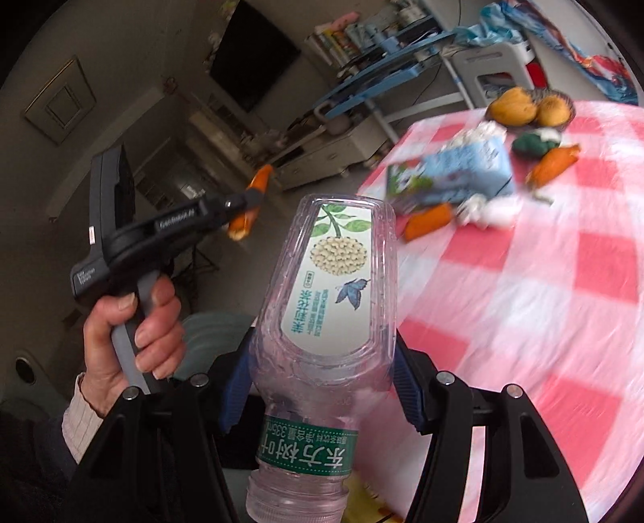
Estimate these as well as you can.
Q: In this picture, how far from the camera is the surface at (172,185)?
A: About 3870 mm from the camera.
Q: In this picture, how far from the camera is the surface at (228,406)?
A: About 68 mm from the camera.
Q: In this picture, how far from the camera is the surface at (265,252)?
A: About 1839 mm from the camera.
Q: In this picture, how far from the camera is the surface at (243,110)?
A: About 2169 mm from the camera.
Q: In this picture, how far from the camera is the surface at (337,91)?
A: About 949 mm from the camera.
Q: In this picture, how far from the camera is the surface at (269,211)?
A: About 2601 mm from the camera.
